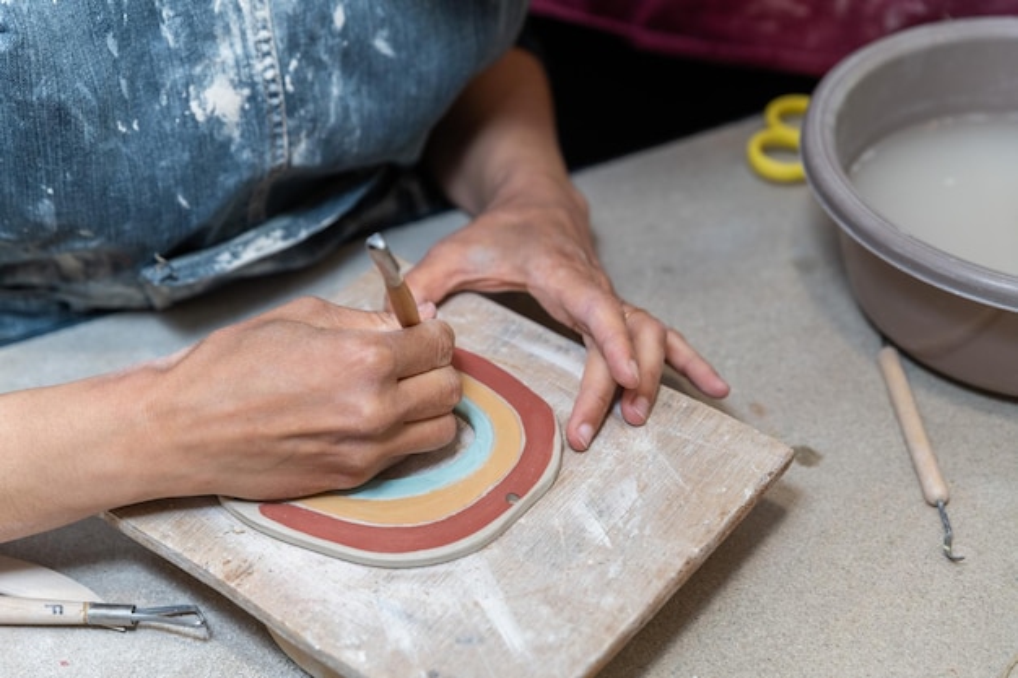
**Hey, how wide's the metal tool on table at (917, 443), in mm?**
13

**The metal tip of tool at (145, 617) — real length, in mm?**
62

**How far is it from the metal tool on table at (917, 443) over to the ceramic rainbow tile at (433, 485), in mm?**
297

